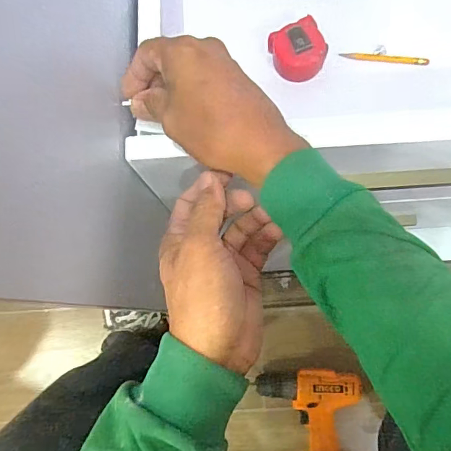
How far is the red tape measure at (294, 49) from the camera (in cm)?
51.7
